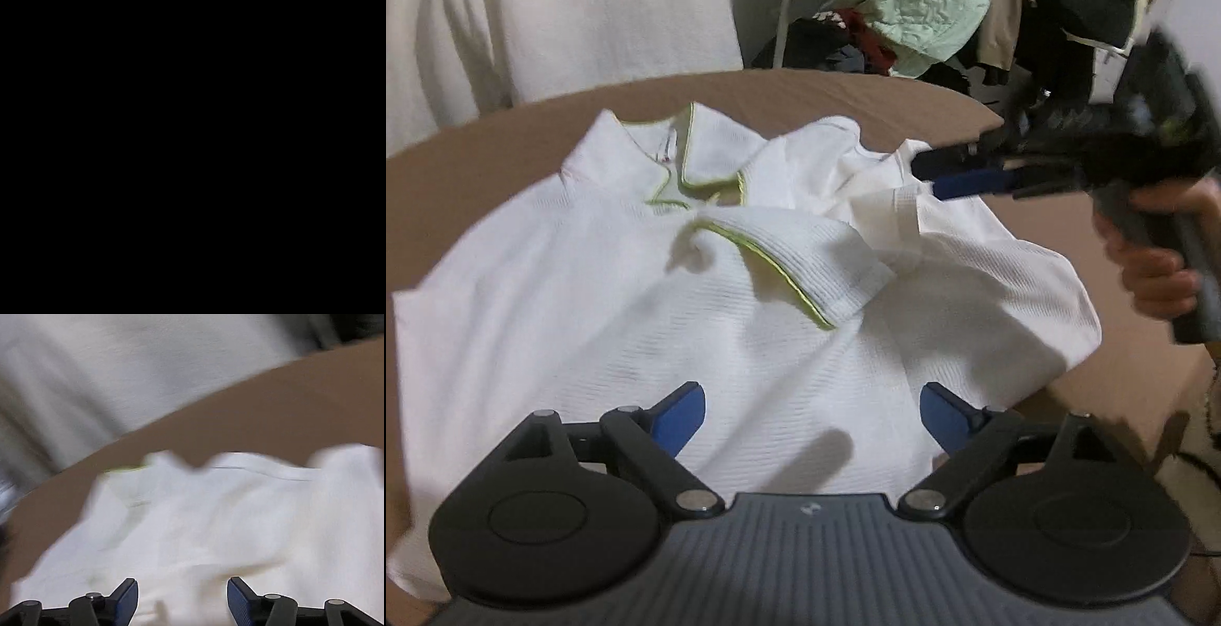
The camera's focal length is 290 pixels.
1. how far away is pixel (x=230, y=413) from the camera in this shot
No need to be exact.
17 inches.
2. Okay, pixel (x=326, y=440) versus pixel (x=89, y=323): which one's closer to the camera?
Pixel (x=326, y=440).
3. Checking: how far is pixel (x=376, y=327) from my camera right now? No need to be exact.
24 inches.
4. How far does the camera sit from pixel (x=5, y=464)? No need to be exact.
46 inches.
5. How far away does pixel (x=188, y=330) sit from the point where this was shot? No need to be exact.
26 inches.
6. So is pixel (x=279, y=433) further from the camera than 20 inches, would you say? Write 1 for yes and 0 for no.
0
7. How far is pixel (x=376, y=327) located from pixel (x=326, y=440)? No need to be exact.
24 inches.
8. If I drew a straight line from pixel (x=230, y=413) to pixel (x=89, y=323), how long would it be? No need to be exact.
20 inches.
